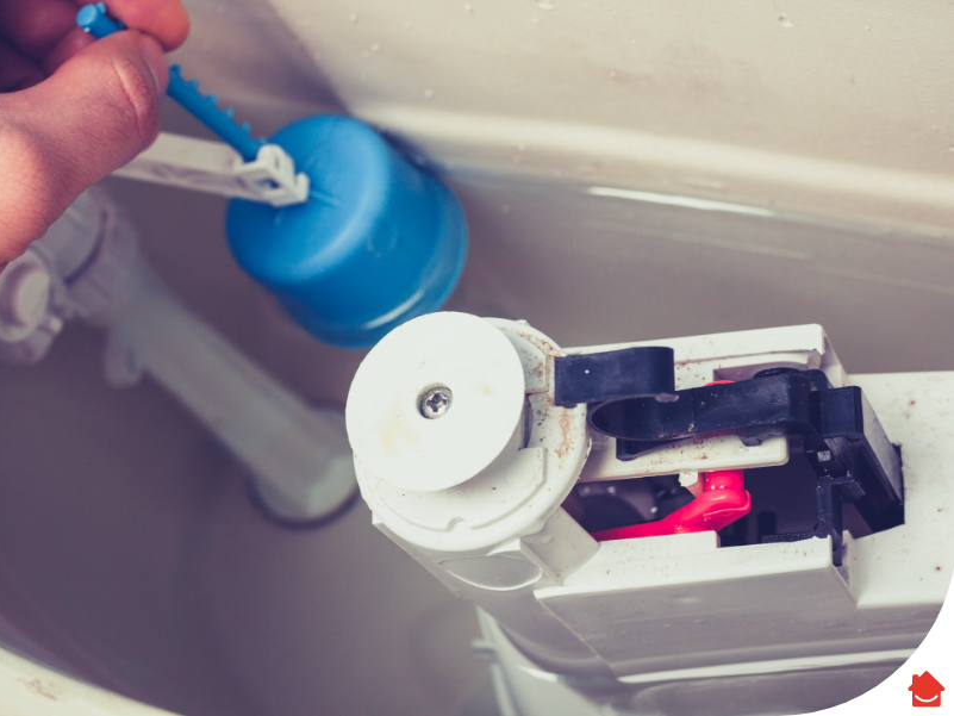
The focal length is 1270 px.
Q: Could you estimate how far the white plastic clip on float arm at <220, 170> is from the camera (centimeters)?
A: 36.1
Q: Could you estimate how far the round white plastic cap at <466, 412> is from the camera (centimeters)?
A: 24.5
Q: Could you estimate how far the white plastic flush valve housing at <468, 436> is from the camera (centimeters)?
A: 24.3
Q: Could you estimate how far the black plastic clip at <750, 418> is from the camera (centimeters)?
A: 24.1
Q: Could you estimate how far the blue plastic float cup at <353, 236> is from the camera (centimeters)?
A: 36.7
